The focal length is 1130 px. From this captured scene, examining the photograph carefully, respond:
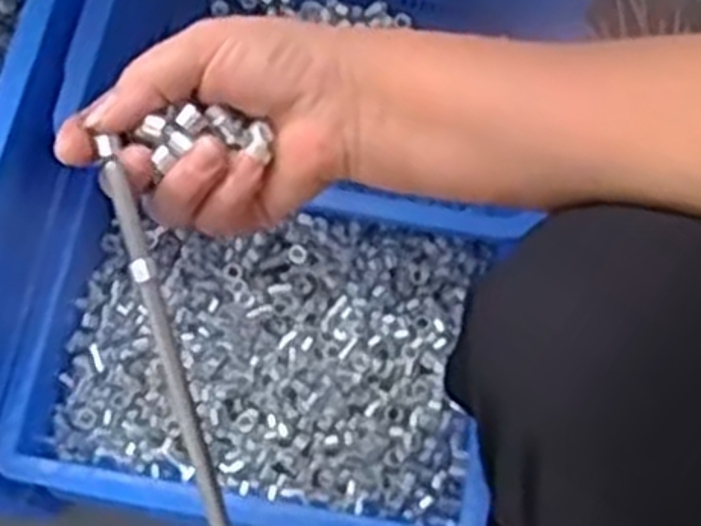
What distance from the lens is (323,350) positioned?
75.5 centimetres

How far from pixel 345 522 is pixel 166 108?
12.92 inches

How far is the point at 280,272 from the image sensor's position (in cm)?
77.5

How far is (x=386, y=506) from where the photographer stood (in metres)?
0.722

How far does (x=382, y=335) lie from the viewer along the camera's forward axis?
747mm

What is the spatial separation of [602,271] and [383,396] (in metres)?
0.349

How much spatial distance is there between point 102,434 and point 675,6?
1.668ft

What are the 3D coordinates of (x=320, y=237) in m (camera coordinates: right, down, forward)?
(-0.019, -0.018, 0.766)

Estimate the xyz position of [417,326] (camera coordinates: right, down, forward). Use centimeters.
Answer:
(4.5, 4.1, 74.7)

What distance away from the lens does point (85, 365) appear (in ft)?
2.504

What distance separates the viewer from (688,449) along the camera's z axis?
1.314 feet

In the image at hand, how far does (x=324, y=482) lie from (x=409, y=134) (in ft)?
1.095

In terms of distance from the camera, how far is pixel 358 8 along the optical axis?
81.5 cm

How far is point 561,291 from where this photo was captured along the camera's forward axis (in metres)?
0.409

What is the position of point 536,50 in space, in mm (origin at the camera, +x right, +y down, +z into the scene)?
(75, -85, 448)

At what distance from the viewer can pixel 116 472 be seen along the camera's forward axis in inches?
28.30
